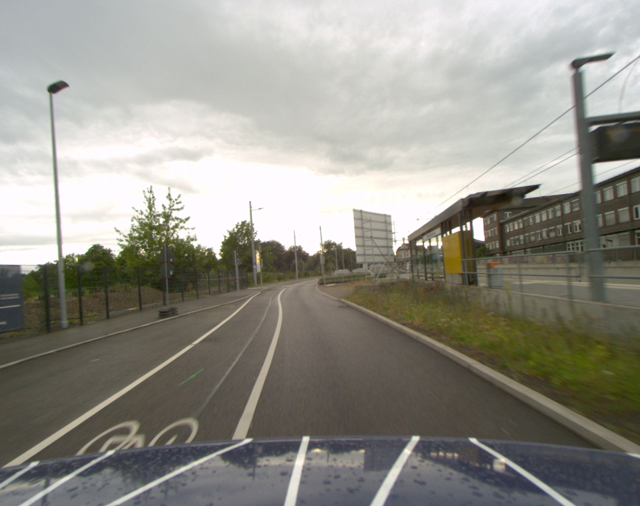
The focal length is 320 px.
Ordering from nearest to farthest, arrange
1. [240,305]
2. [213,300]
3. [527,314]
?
1. [527,314]
2. [240,305]
3. [213,300]

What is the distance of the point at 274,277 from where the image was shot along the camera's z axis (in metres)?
57.3

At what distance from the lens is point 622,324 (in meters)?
5.01

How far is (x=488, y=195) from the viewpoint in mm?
11099

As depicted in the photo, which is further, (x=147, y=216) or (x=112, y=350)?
(x=147, y=216)

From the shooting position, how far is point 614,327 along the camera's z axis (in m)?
5.13

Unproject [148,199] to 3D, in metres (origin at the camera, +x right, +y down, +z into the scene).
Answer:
(-20.52, -6.34, 38.35)

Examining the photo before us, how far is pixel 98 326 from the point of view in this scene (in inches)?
434

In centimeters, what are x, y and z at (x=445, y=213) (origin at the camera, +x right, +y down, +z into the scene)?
(508, -159, 1365)

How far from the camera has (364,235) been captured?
1839 cm

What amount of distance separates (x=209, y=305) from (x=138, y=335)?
7.56m

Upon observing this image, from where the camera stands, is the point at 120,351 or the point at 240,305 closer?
the point at 120,351

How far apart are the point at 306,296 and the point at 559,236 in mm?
66226

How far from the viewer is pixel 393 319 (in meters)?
9.90

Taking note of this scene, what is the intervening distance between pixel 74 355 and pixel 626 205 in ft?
218

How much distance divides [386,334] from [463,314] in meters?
2.61

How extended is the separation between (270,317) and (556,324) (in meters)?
8.72

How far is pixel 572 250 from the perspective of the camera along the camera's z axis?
206ft

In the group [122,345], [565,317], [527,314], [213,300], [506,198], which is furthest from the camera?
[213,300]

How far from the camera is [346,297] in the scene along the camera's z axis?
1825 centimetres

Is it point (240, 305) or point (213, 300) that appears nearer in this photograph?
point (240, 305)

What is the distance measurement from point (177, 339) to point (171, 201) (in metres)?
34.6

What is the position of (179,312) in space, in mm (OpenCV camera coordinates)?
(-6468, 2737, 14399)
